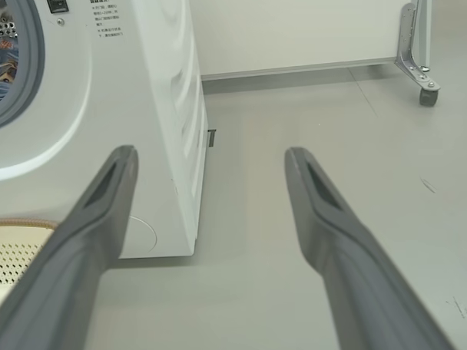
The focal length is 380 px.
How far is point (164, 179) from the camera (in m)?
0.522
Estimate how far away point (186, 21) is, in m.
0.708
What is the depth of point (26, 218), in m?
0.585
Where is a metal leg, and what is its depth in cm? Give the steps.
Position in the image: (406, 63)
Endpoints: (400, 20), (426, 105)
Apparent size = sqrt((426 - 400)^2 + (105 - 20)^2) = 89 px
Real size ≈ 23.4 cm
Distance = focal length * real size / apparent size = 380 * 23.4 / 89 = 99.9 cm
